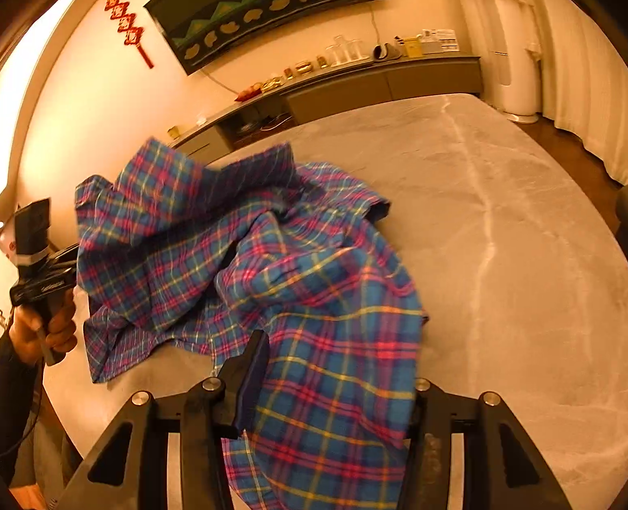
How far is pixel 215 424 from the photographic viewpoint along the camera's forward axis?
0.058m

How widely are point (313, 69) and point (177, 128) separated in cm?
118.9

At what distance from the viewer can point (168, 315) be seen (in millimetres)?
189

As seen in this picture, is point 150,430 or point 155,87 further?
point 155,87

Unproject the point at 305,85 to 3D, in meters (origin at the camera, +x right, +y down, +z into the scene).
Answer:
(-0.049, -0.999, 1.221)

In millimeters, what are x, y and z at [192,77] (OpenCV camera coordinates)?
(-896, -1347, 1351)

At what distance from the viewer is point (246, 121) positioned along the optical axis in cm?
155.4

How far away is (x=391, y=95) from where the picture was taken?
1204 mm

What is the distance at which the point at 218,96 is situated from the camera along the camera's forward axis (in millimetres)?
1498

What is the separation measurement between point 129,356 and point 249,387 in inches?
9.18

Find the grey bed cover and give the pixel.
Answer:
[494,193]

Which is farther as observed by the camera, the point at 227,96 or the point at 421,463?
the point at 227,96

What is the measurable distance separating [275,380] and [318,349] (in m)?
0.025

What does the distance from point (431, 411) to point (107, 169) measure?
309.8 centimetres

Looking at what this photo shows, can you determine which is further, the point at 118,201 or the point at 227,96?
the point at 227,96

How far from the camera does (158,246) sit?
0.188 m

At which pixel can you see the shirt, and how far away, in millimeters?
(230, 242), 176 millimeters

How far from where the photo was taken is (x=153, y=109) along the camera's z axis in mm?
1510

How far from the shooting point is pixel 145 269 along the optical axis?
0.619ft
